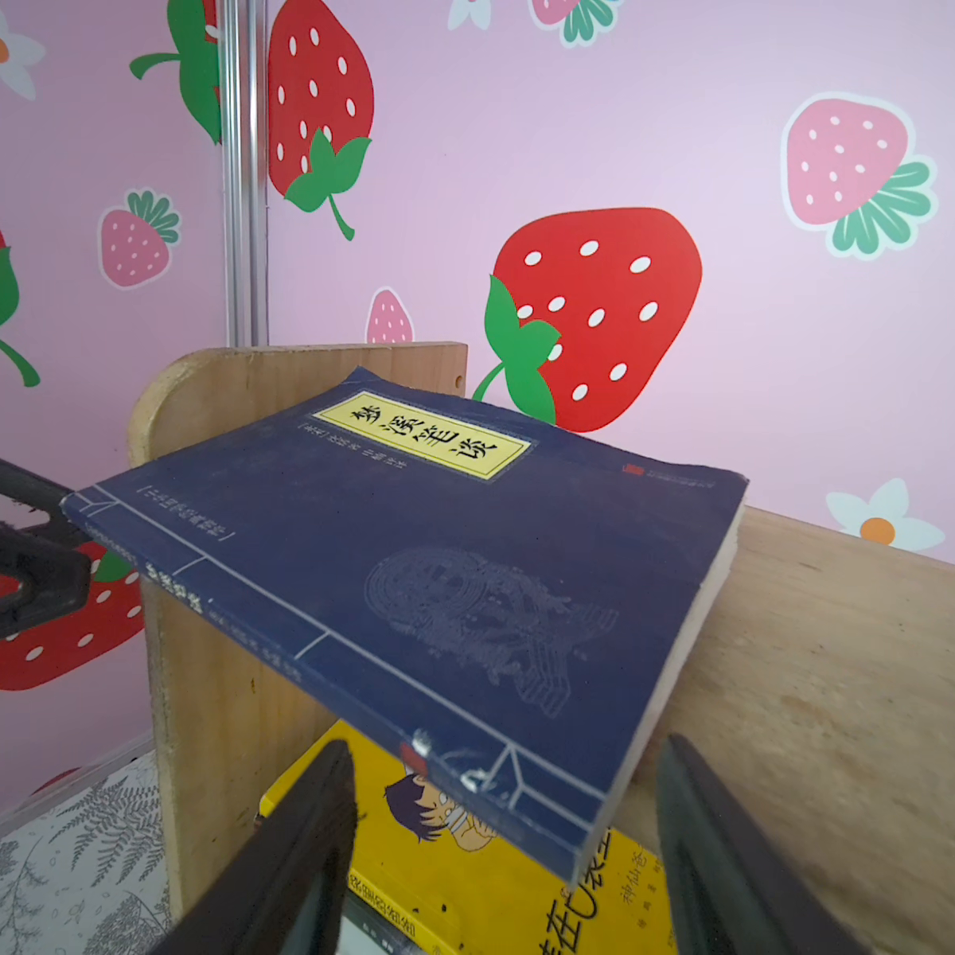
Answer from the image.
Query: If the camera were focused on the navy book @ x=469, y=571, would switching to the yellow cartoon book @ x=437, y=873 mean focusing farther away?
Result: Yes.
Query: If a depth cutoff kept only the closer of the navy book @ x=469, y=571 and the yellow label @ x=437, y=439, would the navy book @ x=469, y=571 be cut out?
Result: No.
